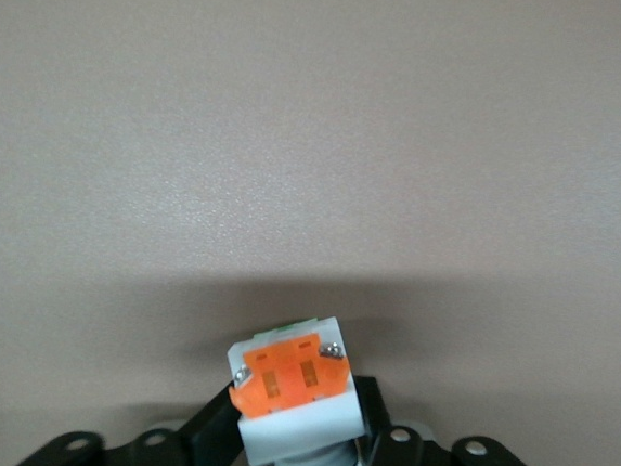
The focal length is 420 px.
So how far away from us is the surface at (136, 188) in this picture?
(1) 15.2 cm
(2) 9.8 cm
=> 1
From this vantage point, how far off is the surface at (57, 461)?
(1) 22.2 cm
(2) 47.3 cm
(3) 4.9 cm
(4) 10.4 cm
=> 4
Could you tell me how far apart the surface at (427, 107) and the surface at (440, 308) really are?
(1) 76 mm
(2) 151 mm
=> 1
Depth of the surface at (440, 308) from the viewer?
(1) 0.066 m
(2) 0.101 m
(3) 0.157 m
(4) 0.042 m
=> 3
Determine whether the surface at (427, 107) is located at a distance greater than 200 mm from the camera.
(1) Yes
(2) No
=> 2
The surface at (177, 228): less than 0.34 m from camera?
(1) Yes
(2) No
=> 1
